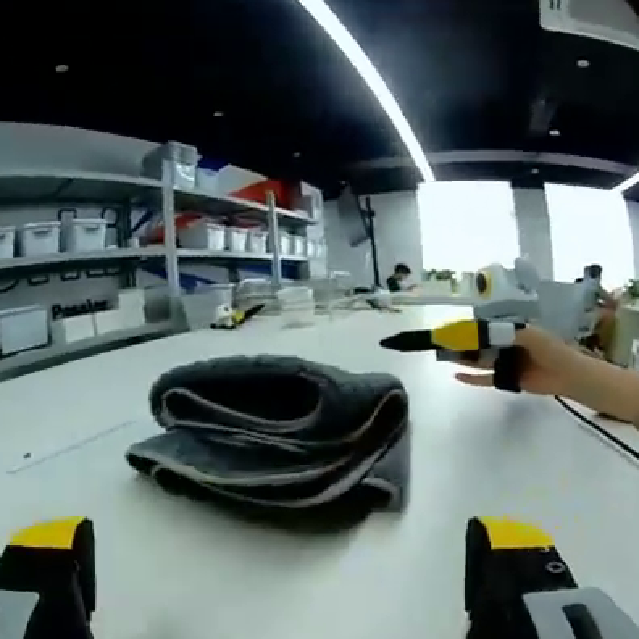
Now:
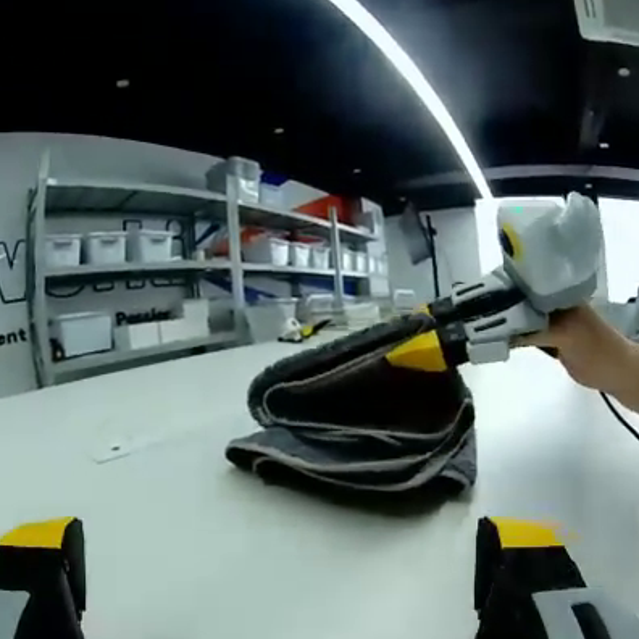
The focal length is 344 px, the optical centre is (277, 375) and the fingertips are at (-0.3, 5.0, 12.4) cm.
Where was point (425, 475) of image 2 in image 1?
[341, 485]
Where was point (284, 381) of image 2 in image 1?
[181, 386]
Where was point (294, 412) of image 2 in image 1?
[196, 414]
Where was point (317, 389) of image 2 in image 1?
[217, 393]
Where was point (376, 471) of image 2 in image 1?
[278, 485]
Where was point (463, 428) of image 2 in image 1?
[388, 427]
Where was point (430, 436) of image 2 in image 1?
[341, 442]
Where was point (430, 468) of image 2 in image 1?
[346, 477]
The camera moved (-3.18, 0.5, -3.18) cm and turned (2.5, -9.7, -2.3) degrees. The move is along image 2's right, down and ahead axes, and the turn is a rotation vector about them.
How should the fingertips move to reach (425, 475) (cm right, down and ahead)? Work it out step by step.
Same point in image 1: (341, 485)
Lens distortion: too large to triangulate
Depth by eye: about 21.1 cm
Right of the camera: about 10.0 cm
Down from the camera: about 6.8 cm
Offset = (right, down, depth) - fingertips = (10.0, 6.8, 21.1) - (-0.3, 5.0, 12.4) = (10.3, 1.8, 8.7) cm
Between the fingers? no
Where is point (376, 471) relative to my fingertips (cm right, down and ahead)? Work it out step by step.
Same point in image 1: (278, 485)
Lens distortion: too large to triangulate
Depth by eye: about 21.0 cm
Right of the camera: about 6.4 cm
Down from the camera: about 6.3 cm
Offset = (right, down, depth) - fingertips = (6.4, 6.3, 21.0) - (-0.3, 5.0, 12.4) = (6.7, 1.3, 8.6) cm
Between the fingers? no
